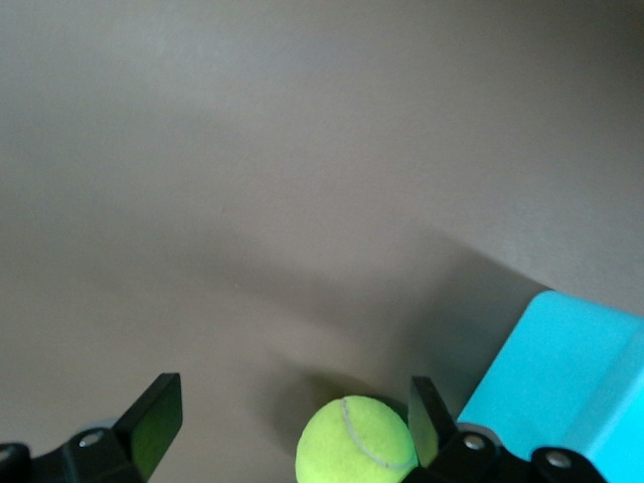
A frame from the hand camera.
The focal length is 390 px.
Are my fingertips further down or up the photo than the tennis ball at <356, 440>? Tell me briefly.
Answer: The fingertips are further up in the photo.
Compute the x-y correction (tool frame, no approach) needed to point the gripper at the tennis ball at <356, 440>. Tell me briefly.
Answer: Approximately 2.6 cm right and 3.7 cm down.
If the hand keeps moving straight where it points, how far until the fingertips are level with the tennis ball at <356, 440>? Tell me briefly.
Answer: Around 1.8 cm forward.
